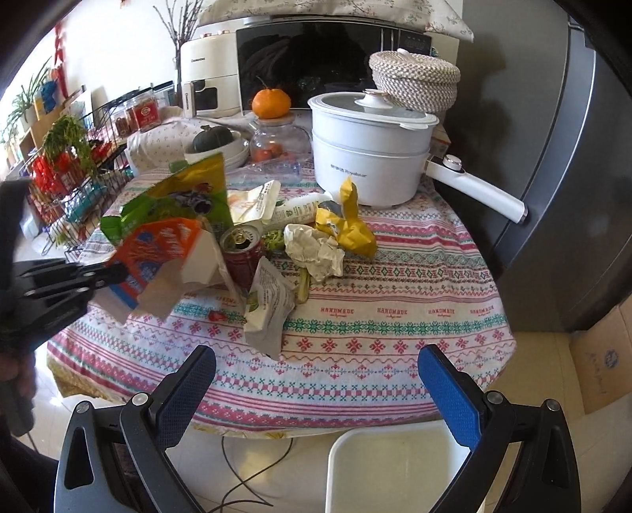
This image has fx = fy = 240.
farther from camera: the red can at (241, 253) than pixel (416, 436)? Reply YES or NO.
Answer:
NO
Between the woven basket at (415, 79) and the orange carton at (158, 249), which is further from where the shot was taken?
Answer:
The woven basket
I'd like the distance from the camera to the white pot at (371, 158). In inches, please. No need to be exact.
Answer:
13 in
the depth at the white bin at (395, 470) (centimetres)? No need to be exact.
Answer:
27 cm
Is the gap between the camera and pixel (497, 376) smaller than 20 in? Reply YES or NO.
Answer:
YES
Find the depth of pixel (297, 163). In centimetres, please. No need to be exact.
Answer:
47 cm
